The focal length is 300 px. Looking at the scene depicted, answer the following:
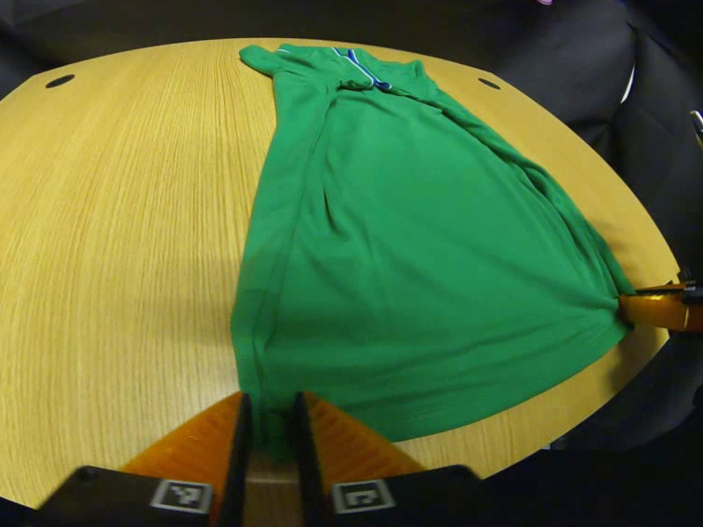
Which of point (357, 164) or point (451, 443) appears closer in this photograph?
point (451, 443)

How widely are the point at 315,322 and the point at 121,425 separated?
0.399 ft

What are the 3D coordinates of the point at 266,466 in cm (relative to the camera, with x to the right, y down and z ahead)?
(-3.2, 11.2, 10.9)

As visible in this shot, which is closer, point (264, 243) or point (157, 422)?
point (157, 422)

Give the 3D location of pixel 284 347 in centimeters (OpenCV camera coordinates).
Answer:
(-3.3, 5.0, 14.6)

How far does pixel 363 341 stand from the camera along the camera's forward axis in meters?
0.161

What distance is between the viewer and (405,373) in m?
0.160

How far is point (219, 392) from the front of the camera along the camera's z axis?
122mm

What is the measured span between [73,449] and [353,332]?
17.5 centimetres

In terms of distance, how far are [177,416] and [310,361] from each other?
7.6 cm

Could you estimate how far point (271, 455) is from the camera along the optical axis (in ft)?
0.370

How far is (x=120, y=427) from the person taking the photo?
9.1cm

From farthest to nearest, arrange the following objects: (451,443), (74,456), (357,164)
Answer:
(357,164) > (451,443) > (74,456)

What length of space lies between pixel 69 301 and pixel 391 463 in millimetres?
183

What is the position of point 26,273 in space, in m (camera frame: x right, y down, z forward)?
(-0.195, 0.006, 0.099)

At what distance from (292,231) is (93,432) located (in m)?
0.178

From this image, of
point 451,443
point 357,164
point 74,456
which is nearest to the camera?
point 74,456

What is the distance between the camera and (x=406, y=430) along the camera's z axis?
0.485ft

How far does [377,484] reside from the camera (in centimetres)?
6.9

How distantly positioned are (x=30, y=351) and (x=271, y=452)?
14.8cm

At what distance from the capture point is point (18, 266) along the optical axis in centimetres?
9.8

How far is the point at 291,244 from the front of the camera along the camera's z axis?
0.582 feet
